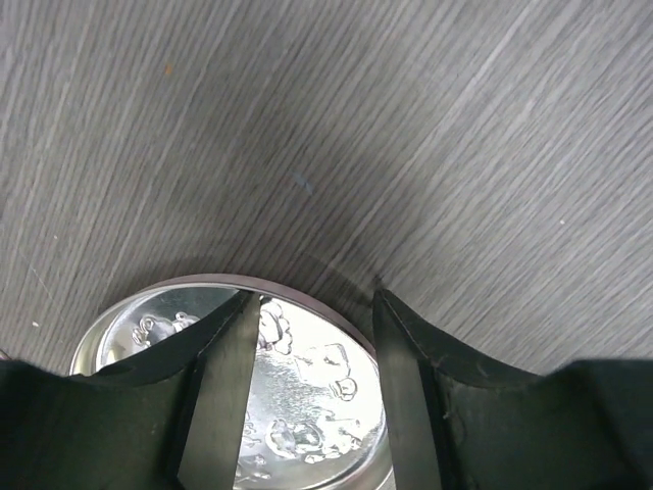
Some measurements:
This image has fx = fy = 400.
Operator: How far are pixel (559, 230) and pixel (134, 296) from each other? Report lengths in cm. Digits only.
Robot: 15.6
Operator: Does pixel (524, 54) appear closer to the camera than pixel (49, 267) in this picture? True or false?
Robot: True.
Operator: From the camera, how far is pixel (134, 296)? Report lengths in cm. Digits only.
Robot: 15.4
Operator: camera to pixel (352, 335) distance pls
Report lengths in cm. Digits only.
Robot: 15.4
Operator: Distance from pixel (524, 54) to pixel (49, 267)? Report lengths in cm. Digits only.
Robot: 18.1
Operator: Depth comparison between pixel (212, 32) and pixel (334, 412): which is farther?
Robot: pixel (334, 412)
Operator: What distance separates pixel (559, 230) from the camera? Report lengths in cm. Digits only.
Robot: 13.4
